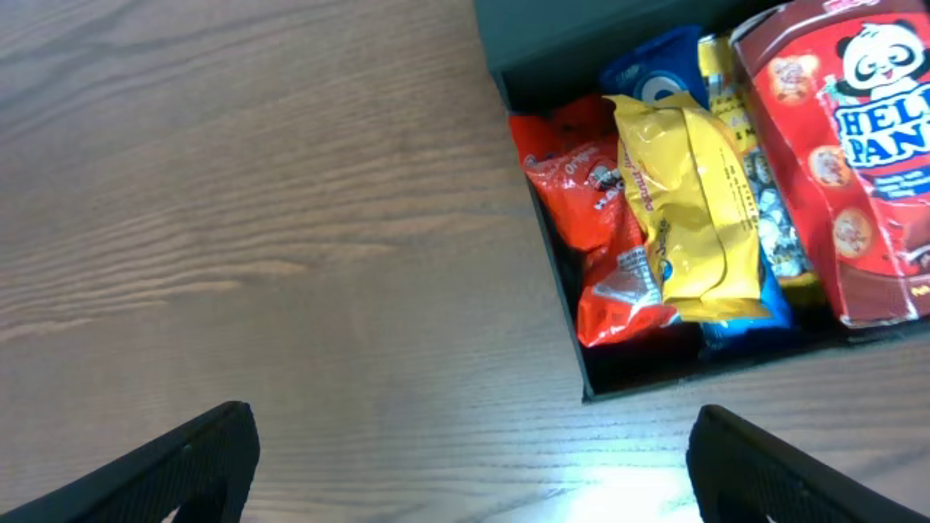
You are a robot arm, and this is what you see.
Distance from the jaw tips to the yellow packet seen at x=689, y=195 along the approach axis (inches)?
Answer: 5.3 inches more.
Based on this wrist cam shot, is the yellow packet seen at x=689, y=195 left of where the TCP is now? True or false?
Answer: false
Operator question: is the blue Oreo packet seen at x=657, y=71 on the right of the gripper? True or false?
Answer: true
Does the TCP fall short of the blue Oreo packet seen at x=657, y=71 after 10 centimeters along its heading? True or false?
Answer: true
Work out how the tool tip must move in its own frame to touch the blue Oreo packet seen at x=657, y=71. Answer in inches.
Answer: The gripper should go 4.0 inches right, 2.1 inches up and 7.9 inches forward.
